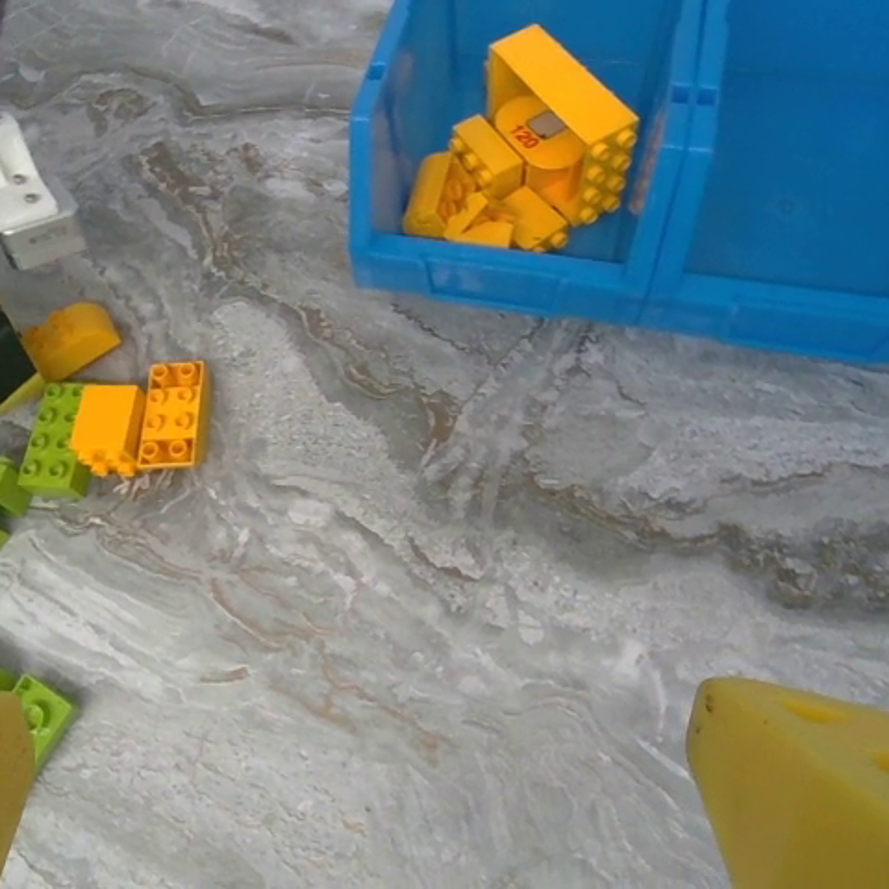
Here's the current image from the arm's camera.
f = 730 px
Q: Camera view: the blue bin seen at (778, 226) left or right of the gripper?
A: Pretty sure it's right.
